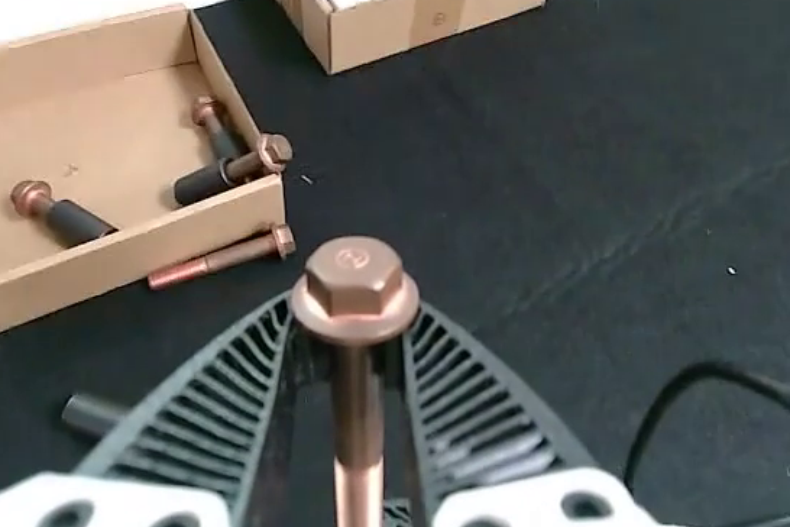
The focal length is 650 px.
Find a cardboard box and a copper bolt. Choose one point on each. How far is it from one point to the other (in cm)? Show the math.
Cardboard box: at (78, 109), depth ≈ 39.3 cm
Copper bolt: at (278, 239), depth ≈ 33.8 cm
Gap across the image ≈ 15.0 cm
Depth gap = 39.3 - 33.8 = 5.5 cm
Total distance = √(gap across the image² + depth gap²) = √(15.0² + 5.5²) = 16.0 cm
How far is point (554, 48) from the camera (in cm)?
46.7
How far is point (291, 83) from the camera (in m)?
0.425
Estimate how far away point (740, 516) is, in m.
0.291
